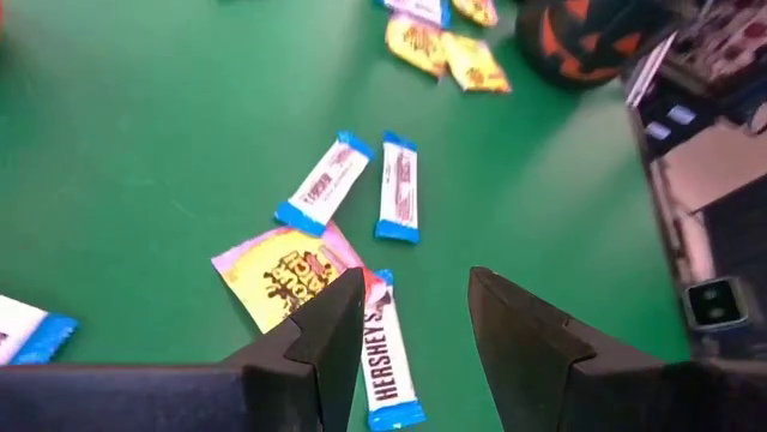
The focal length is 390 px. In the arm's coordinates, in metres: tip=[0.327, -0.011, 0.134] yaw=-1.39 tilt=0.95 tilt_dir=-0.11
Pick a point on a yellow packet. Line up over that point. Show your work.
Yellow packet: at (477, 72)
Going straight down, the gripper lands at: (314, 372)
Offset right in the image ~ 0.145 m
Offset up in the image ~ 0.310 m
Image right, in the arm's axes = (cos(yaw), sin(yaw)) = (cos(-1.39), sin(-1.39)) = (0.180, -0.984)
Image up, in the arm's axes = (-sin(yaw), cos(yaw)) = (0.984, 0.180)
Move = offset right * image right + offset up * image up = 0.145 * (0.180, -0.984) + 0.310 * (0.984, 0.180) = (0.331, -0.087) m
Goal = tip + move = (0.327, -0.011) + (0.331, -0.087) = (0.658, -0.098) m
Length of the move = sqrt(0.331**2 + (-0.087)**2) = 0.342 m
Lined up before the move (within 0.02 m)? 0.342 >= 0.02, so no
